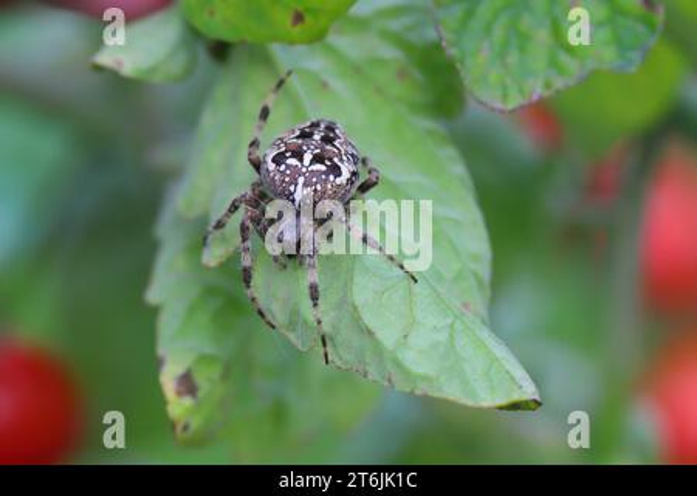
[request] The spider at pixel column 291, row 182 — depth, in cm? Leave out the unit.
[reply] 24.1
